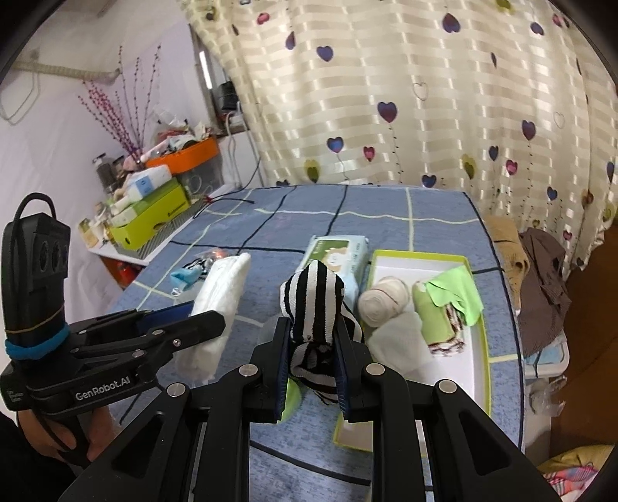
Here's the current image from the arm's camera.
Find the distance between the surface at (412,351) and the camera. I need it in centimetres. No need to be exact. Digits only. 21
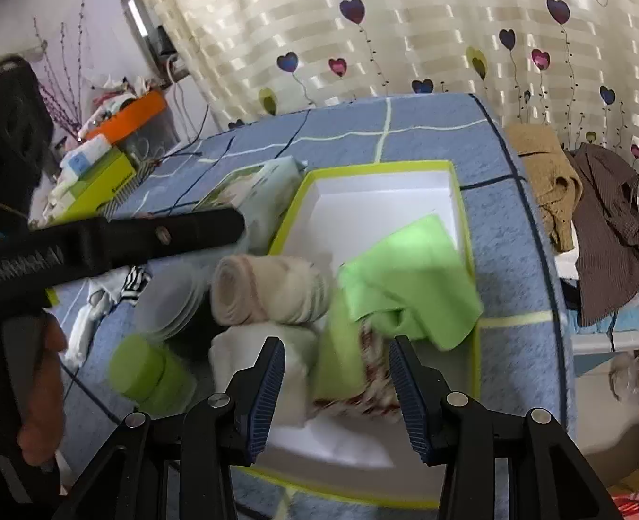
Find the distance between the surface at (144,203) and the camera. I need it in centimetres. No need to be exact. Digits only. 53
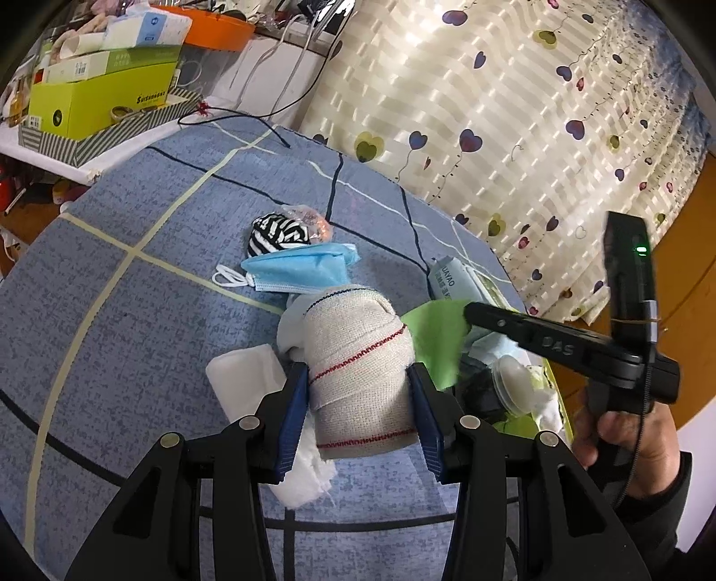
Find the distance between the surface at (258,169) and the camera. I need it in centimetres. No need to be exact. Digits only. 33
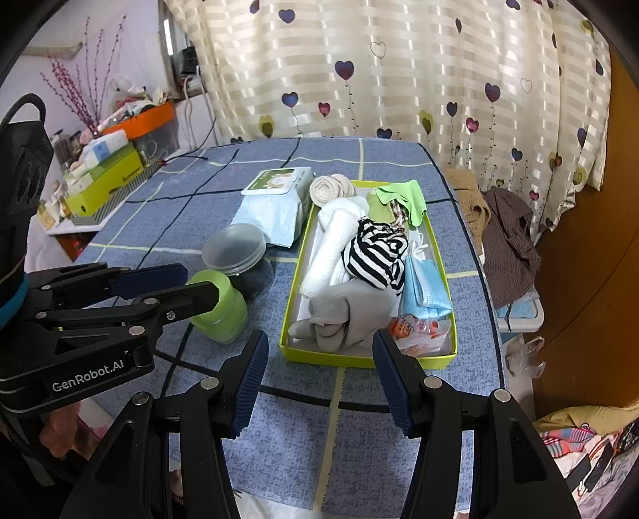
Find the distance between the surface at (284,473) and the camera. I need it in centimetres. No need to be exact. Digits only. 15
